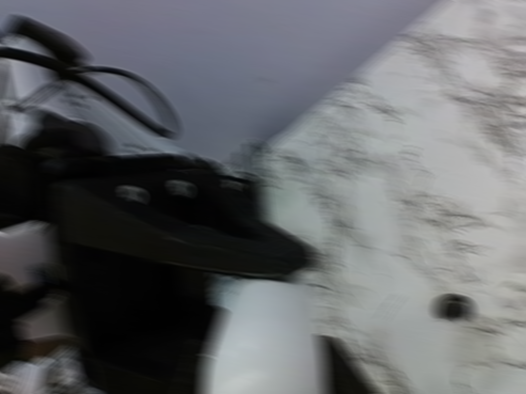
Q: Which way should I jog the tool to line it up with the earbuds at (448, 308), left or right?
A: right
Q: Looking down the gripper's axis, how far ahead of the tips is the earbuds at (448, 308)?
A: about 11.5cm
